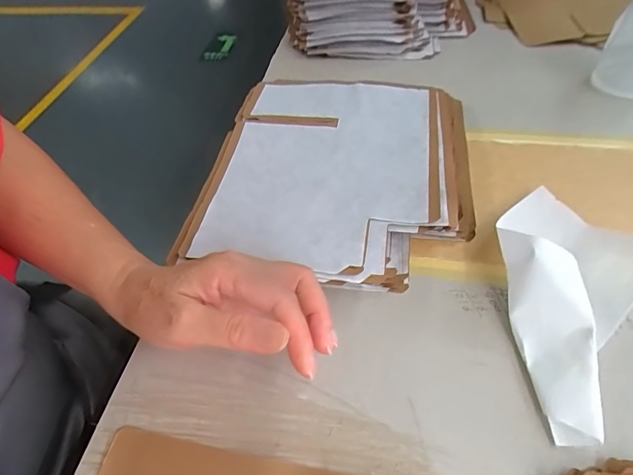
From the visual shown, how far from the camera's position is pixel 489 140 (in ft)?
1.356

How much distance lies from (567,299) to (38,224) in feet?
1.190

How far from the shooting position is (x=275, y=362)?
284 mm

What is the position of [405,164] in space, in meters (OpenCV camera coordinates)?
(0.077, -0.063, 0.357)

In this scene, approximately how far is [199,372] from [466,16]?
536 millimetres

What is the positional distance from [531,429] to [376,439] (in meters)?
0.094

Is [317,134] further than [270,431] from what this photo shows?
Yes

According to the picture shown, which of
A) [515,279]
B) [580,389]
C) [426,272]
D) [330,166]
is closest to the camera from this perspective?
[580,389]

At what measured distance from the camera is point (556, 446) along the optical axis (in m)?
0.241

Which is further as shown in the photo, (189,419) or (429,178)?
(429,178)

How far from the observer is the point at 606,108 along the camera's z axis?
1.456 ft

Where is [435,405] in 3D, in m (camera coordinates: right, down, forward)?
(0.075, 0.106, 0.263)

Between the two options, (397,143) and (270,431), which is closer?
(270,431)

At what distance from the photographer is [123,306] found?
10.28 inches

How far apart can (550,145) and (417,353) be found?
252 millimetres

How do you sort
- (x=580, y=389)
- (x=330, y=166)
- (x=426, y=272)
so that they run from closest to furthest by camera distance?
(x=580, y=389) < (x=426, y=272) < (x=330, y=166)

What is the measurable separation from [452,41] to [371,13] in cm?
12.0

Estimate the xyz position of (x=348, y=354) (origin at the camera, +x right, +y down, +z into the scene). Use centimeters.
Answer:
(2.2, 8.0, 28.5)

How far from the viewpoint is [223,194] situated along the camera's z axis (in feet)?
1.146

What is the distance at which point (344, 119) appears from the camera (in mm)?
397

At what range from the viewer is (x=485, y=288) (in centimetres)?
31.0

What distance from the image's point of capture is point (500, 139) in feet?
1.341

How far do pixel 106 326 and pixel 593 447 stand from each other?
39.9 centimetres
